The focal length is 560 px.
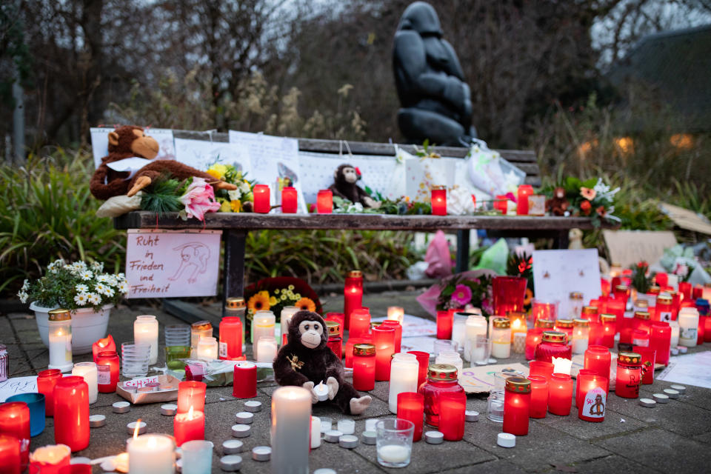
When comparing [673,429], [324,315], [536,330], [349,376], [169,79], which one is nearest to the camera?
[673,429]

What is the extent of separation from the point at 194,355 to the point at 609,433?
186cm

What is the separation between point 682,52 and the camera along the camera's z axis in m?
15.7

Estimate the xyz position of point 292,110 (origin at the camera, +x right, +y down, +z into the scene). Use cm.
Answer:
(-68, -137, 611)

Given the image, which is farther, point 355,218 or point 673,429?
point 355,218

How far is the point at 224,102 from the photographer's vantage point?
645 centimetres

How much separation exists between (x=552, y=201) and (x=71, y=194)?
3.76 metres

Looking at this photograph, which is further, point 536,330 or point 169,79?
point 169,79

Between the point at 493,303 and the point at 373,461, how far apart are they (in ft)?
7.20

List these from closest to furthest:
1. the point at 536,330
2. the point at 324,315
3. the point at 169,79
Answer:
the point at 536,330 → the point at 324,315 → the point at 169,79

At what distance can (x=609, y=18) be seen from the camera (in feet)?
42.7

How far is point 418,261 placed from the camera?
598cm

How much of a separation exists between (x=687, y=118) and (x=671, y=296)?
7.61 meters

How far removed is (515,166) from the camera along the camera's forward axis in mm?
5203

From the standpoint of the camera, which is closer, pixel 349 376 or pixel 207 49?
pixel 349 376

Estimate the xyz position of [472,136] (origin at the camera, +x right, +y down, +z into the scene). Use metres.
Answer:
(1.54, -1.31, 7.38)

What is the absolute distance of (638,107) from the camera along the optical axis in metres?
10.0

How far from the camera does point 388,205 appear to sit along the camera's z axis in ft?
12.8

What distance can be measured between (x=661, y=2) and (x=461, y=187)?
11185 millimetres

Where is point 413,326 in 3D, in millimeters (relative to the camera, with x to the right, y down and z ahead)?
(392, 607, 3803)

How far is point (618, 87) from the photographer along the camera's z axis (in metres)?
14.0

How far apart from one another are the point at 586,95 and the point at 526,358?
12.0 m

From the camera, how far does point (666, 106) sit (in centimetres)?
945
